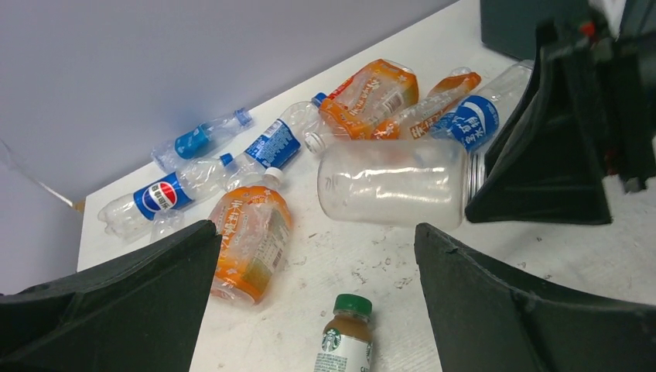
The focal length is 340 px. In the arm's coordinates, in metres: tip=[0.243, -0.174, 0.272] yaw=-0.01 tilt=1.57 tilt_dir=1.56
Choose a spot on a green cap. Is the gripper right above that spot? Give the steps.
Green cap: pixel (349, 302)
Where the gripper would land: (391, 359)
Gap right in the picture ~ -0.032 m
Gap up in the picture ~ 0.048 m
Picture right, in the arm's axes = (cos(yaw), sin(yaw)) = (cos(-0.01), sin(-0.01)) = (1.000, -0.010)
Picture up, in the arm's axes = (-sin(yaw), cos(yaw)) = (0.010, 1.000)
Move = gap right * picture right + gap up * picture up = -0.032 * (1.000, -0.010) + 0.048 * (0.010, 1.000) = (-0.032, 0.048) m
New position = tip + move = (0.243, -0.174) + (-0.032, 0.048) = (0.211, -0.126) m
Length of the move = sqrt((-0.032)**2 + 0.048**2) = 0.058 m
Lined up (within 0.02 m)? 0.058 >= 0.02, so no
